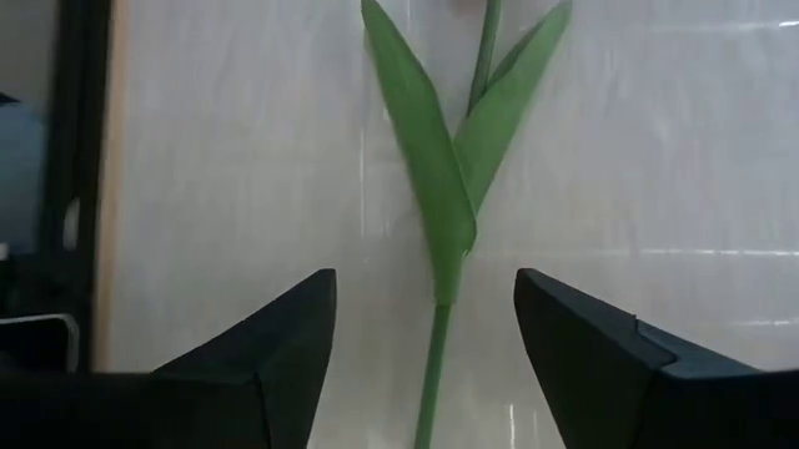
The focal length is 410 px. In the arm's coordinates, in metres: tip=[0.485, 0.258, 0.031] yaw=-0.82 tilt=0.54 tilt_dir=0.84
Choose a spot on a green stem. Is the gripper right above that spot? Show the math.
Green stem: at (442, 309)
Spot straight below the gripper: (433, 290)
Offset right in the image ≈ 0.003 m
Offset up in the image ≈ -0.007 m
Image right, in the arm's axes = (cos(yaw), sin(yaw)) = (cos(-0.82), sin(-0.82)) = (0.682, -0.731)
Image up, in the arm's axes = (-sin(yaw), cos(yaw)) = (0.731, 0.682)
Move = offset right · image right + offset up · image up = 0.003 · (0.682, -0.731) + (-0.007) · (0.731, 0.682) = (-0.003, -0.007) m
New position = tip + move = (0.485, 0.258) + (-0.003, -0.007) = (0.482, 0.251) m
Length of the move = √((-0.003)² + (-0.007)²) = 0.008 m
Lined up (within 0.02 m)? 0.008 < 0.02, so yes
